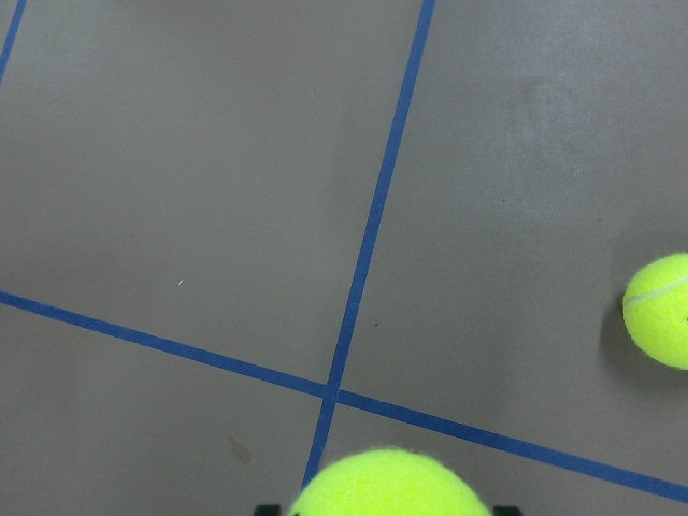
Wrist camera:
> Estimate how far from the lens the spot at pixel (345,284) is. Report lengths in inches.
About 15.0 inches.
> Guess how far the spot at pixel (554,76) is from the lens. Report lengths in inches.
About 14.5 inches.
> For my depth test, please say which of the spot at pixel (621,439) and the spot at pixel (79,498) is the farther object.
The spot at pixel (79,498).
> What distance is the spot at pixel (457,223) from the camera at? Report lengths in inches.
About 14.6 inches.
> Guess how far the spot at pixel (485,370) is from the lens. Report lengths in inches.
About 13.8 inches.
> how far away is the spot at pixel (108,386) from the camera in this shot
Report lengths in inches.
About 16.2 inches.
> Straight-line distance, the spot at pixel (485,370) to the spot at pixel (345,284)? Report lengths in inches.
About 4.7 inches.
